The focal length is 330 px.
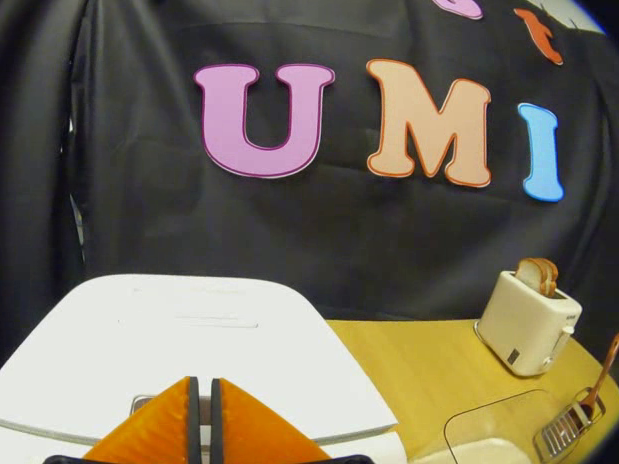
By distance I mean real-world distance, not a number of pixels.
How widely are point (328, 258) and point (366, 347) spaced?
236mm

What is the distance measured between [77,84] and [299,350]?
737mm

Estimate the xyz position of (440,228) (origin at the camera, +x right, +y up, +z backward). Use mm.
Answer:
(311, 12, -709)

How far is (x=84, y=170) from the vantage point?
1.835ft

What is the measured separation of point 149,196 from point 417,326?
66.4cm

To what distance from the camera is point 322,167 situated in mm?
649

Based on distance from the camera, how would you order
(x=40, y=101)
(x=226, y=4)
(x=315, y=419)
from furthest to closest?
1. (x=226, y=4)
2. (x=40, y=101)
3. (x=315, y=419)

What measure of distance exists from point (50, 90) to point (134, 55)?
21.6 cm

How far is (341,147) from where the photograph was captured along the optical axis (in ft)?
2.108

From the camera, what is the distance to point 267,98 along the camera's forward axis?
2.051 feet

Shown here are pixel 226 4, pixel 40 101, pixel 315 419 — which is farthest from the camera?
pixel 226 4

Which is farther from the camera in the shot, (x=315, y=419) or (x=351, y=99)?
(x=351, y=99)

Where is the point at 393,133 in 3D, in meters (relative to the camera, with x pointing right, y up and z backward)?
(0.188, 0.228, -0.634)

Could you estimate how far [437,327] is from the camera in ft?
2.135

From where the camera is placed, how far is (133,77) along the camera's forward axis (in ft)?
1.834

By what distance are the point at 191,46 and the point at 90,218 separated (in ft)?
1.700

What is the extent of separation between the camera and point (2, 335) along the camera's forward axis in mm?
375

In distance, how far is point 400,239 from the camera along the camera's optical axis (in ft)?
2.320

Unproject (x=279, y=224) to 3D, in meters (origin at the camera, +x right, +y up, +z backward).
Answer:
(-0.062, 0.018, -0.669)

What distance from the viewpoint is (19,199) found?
16.47 inches

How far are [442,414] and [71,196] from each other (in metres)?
0.867

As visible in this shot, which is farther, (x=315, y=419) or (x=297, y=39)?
(x=297, y=39)
